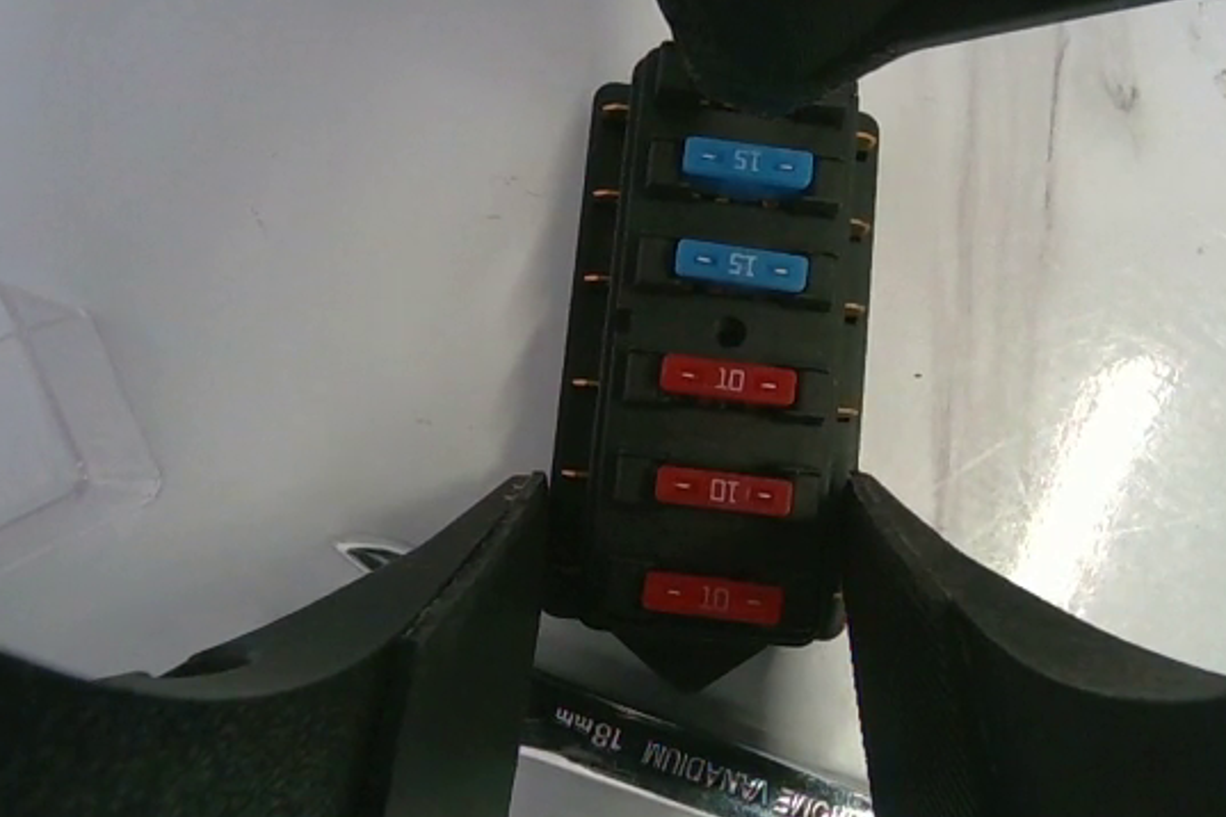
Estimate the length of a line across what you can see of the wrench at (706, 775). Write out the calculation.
Real span: about 1.2 cm
Opposite edges: (693, 813), (719, 740)
Span in pixels = sqrt((719 - 693)^2 + (813 - 740)^2) = 77 px
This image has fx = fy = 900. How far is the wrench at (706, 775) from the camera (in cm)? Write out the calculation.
Depth = focal length * real span / span in pixels = 900 * 1.2 / 77 = 14.0 cm
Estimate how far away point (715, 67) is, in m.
0.113
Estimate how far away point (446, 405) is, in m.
0.160
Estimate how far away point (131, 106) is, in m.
0.161
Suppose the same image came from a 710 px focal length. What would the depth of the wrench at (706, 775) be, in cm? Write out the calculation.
Depth = focal length * real span / span in pixels = 710 * 1.2 / 77 = 11.1 cm
